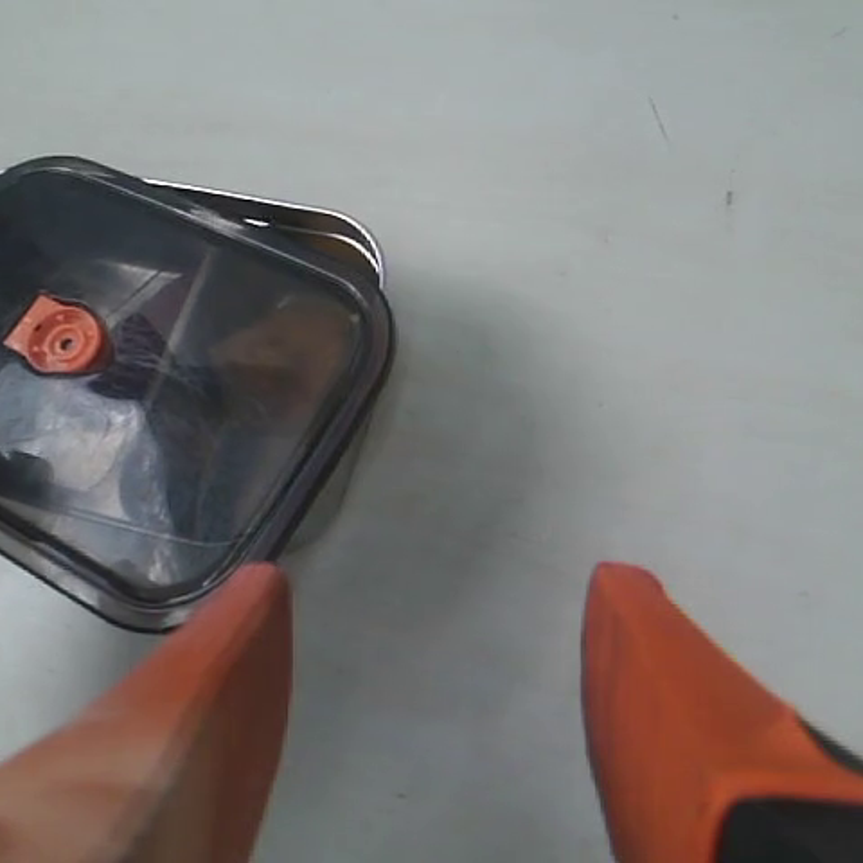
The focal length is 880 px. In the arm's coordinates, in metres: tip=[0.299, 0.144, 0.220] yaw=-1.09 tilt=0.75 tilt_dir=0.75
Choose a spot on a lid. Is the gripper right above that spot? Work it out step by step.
Lid: at (96, 385)
Going straight down, the gripper lands at: (581, 694)
Gap right in the image ≈ -0.186 m
Gap up in the image ≈ 0.116 m
Image right, in the arm's axes = (cos(yaw), sin(yaw)) = (cos(-1.09), sin(-1.09)) = (0.462, -0.887)
Image up, in the arm's axes = (-sin(yaw), cos(yaw)) = (0.887, 0.462)
Move = gap right × image right + gap up × image up = -0.186 × (0.462, -0.887) + 0.116 × (0.887, 0.462) = (0.017, 0.219) m
New position = tip + move = (0.299, 0.144) + (0.017, 0.219) = (0.316, 0.363) m
Length of the move = √(0.017² + 0.219²) = 0.220 m
Lined up (within 0.02 m)? 0.220 ≥ 0.02, so no
